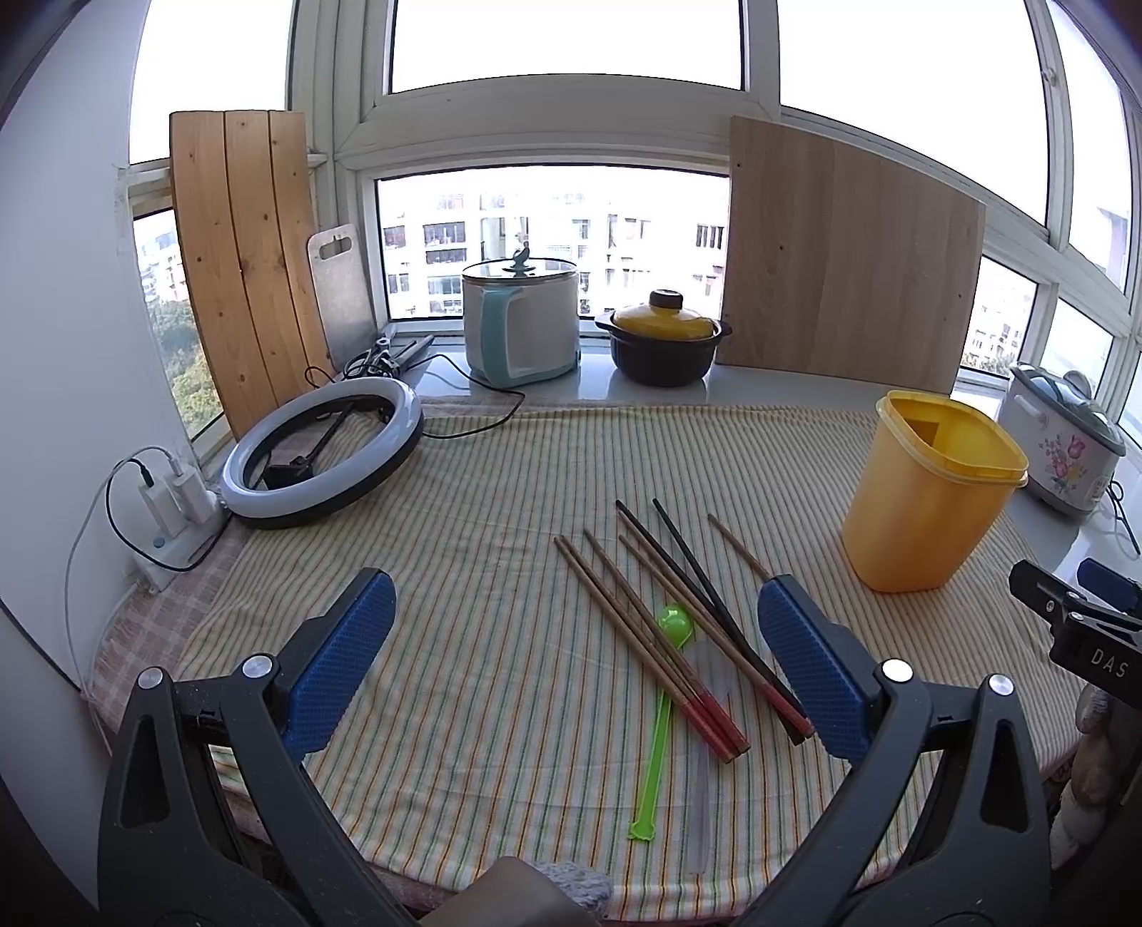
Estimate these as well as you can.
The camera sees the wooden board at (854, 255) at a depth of 557 millimetres.
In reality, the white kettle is 155 millimetres wide.
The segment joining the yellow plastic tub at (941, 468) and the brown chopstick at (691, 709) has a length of 221 millimetres.
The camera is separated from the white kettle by 524 millimetres.
